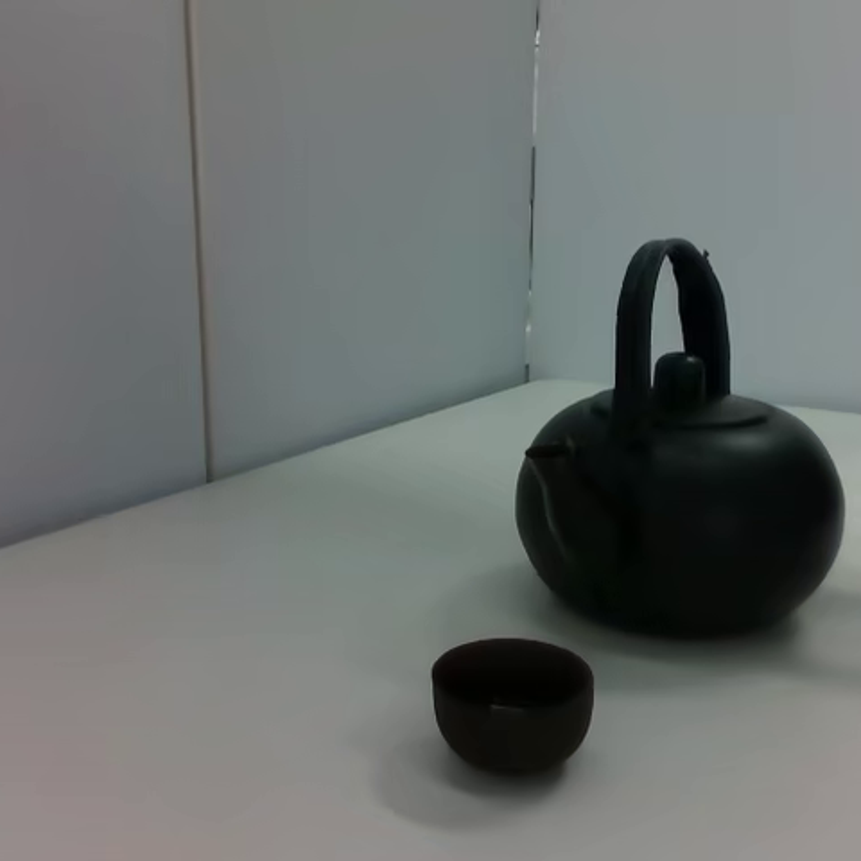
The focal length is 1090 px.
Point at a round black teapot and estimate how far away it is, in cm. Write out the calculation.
Position in the image: (682, 512)
Edge pixels: (583, 399), (839, 540)
Apparent size = √((839 - 583)² + (540 - 399)²) = 292 px
True size ≈ 11.4 cm
Distance from the camera = focal length · true size / apparent size = 1090 · 11.4 / 292 = 42.6 cm
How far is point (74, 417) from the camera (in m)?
0.573
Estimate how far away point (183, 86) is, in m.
0.601
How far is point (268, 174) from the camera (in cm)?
66.5
